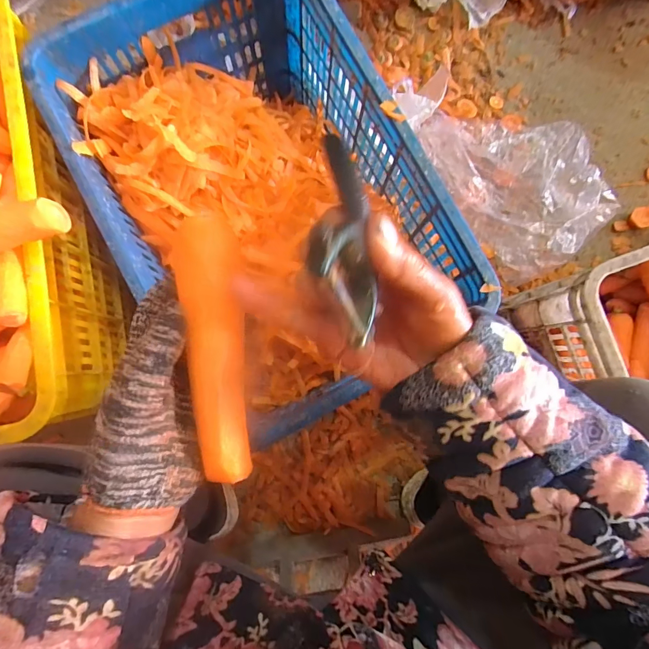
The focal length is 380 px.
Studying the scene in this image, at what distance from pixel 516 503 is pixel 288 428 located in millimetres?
234

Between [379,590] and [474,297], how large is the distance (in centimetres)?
31.2

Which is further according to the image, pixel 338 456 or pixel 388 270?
pixel 338 456

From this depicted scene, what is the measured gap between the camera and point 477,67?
699 millimetres

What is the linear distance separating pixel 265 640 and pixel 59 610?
0.172m

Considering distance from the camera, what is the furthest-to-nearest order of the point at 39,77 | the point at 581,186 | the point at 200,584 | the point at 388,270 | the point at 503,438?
the point at 581,186 > the point at 39,77 > the point at 200,584 > the point at 503,438 > the point at 388,270

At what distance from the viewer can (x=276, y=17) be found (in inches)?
20.25

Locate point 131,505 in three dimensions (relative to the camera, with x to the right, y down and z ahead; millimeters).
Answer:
(-106, 99, 208)

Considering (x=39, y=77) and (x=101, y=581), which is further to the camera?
(x=39, y=77)

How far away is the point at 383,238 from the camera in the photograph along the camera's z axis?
172 millimetres

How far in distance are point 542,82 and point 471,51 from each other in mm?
143

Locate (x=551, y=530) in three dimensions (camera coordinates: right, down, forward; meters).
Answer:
(0.124, 0.112, 0.208)

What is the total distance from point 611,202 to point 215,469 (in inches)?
29.11

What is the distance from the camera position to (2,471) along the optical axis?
0.261 metres

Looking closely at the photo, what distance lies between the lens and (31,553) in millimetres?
200

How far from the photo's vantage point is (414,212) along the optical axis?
1.581 feet

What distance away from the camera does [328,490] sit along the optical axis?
653 mm

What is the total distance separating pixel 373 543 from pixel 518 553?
47.8 centimetres

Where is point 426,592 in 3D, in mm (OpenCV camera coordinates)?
(89, 236, 336)

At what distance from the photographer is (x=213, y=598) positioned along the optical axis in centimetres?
33.4

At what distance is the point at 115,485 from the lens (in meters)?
0.199

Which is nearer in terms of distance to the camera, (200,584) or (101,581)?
(101,581)

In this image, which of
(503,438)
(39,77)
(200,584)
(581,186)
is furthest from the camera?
(581,186)
